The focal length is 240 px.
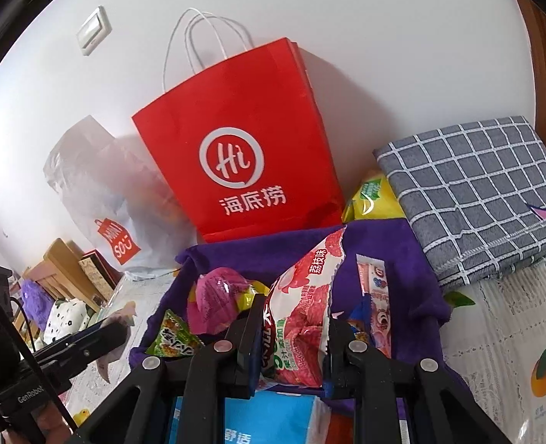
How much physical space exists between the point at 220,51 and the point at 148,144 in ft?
0.576

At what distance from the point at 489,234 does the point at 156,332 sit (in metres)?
0.428

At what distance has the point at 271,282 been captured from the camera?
0.302 metres

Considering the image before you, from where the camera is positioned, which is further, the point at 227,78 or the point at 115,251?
the point at 115,251

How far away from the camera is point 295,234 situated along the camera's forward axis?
1.035 ft

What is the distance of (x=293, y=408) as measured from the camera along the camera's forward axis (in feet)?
0.397

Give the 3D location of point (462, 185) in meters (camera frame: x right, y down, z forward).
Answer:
(0.248, -0.055, 0.238)

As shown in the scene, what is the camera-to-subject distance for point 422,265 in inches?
7.93

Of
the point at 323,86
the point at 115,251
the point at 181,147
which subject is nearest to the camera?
the point at 181,147

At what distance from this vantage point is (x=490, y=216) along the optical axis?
0.199 m

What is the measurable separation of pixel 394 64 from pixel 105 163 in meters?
0.461

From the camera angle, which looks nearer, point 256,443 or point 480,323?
point 256,443

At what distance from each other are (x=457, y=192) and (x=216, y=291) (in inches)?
12.60

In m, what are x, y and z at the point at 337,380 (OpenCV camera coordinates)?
(0.019, 0.049, 0.060)

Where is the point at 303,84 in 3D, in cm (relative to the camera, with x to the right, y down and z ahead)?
(3.0, -14.7, 22.1)

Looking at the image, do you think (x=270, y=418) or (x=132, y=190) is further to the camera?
(x=132, y=190)

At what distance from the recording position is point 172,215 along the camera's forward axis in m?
0.377

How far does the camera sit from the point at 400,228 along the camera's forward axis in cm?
25.2

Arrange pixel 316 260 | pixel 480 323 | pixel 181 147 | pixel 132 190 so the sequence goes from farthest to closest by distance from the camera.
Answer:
pixel 132 190 → pixel 181 147 → pixel 480 323 → pixel 316 260

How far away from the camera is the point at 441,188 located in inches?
9.76

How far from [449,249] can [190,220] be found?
38.8 cm

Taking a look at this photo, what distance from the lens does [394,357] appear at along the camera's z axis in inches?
6.45

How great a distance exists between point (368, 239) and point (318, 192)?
0.085m
